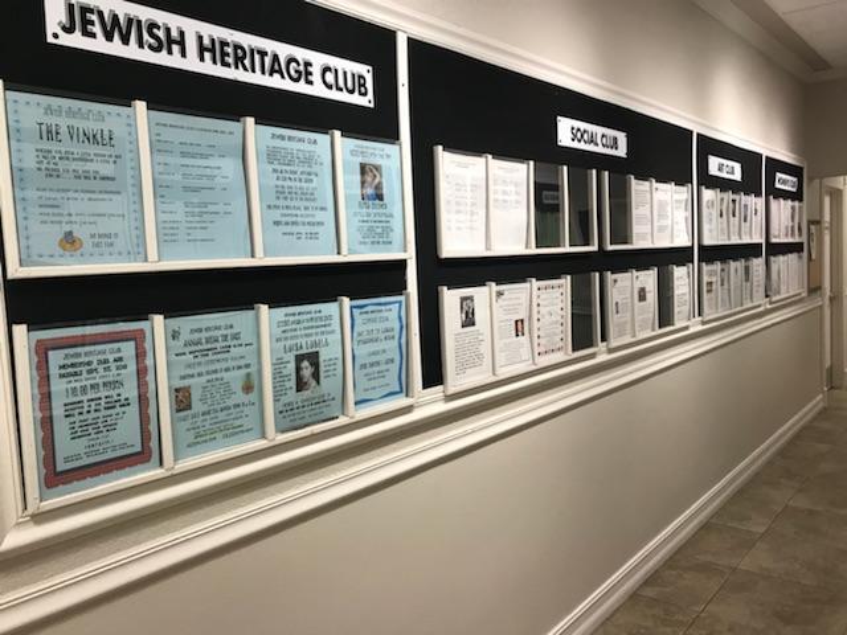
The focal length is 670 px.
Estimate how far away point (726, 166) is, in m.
4.14
